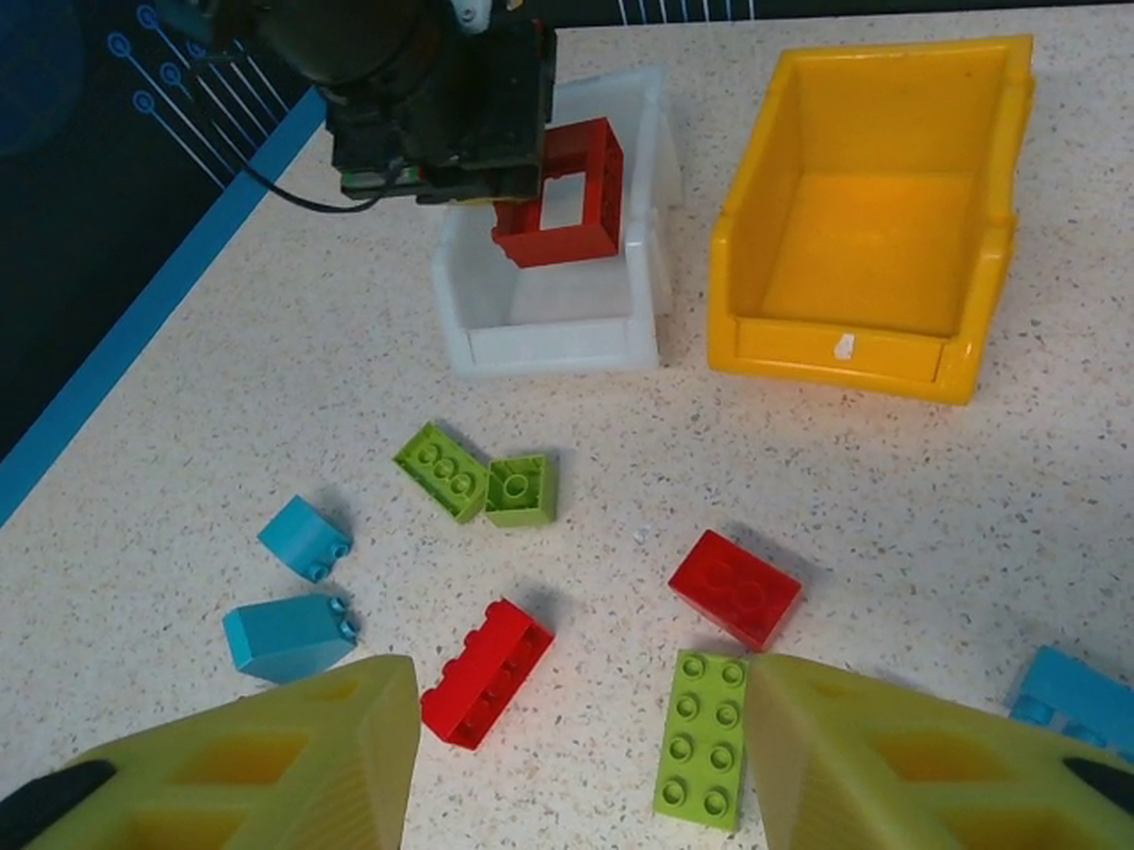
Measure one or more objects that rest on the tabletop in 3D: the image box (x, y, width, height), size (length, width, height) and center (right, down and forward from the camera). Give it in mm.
- green toy block: [485, 455, 73, 73]; [34, 33, 24]; [-22, 37, 365] mm
- blue toy block: [259, 496, 94, 87]; [33, 32, 31]; [-144, 67, 388] mm
- yellow plastic bin: [709, 35, 326, 369]; [171, 119, 80]; [151, -96, 347] mm

